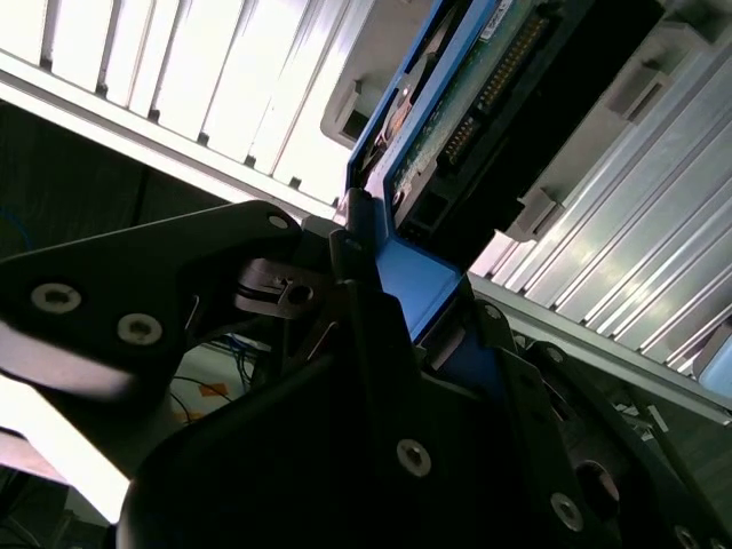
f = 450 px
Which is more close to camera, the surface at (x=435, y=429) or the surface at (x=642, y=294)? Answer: surface at (x=435, y=429)
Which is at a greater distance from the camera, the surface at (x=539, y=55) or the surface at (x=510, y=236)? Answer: surface at (x=510, y=236)
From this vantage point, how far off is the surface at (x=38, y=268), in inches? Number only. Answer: 2.8
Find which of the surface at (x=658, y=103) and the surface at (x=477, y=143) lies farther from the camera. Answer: surface at (x=658, y=103)
